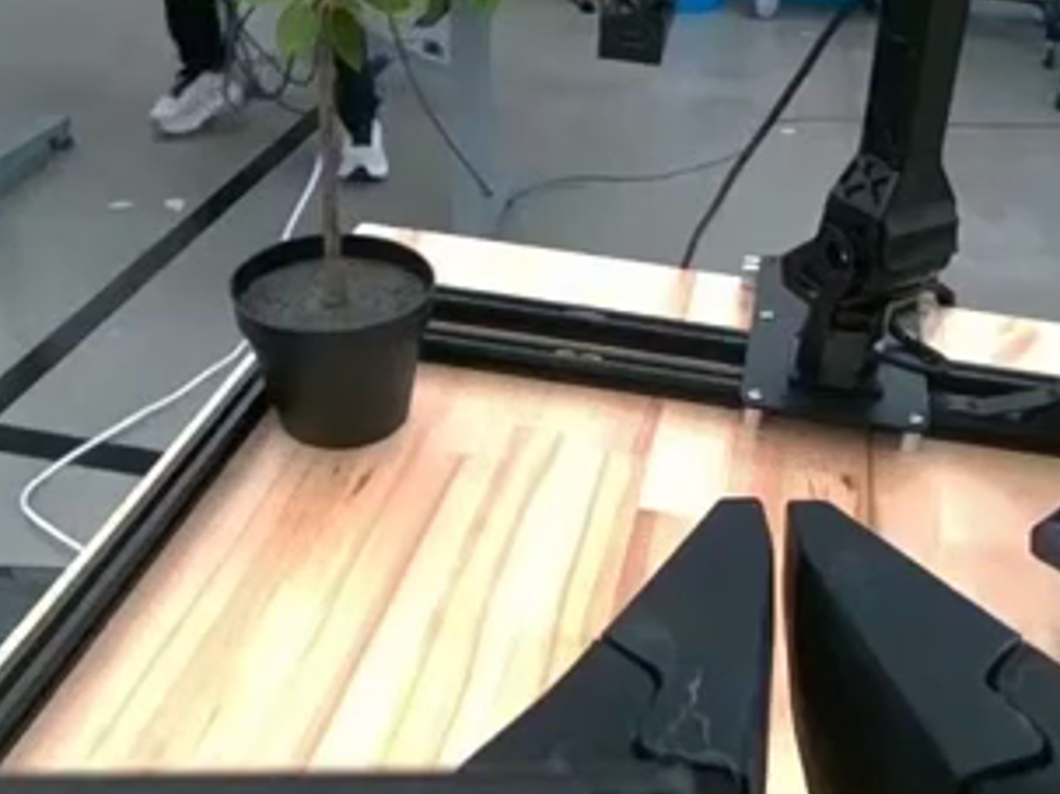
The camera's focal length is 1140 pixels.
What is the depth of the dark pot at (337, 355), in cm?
65.3
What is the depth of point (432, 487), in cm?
68.4
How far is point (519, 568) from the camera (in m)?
0.633
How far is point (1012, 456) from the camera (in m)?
0.766
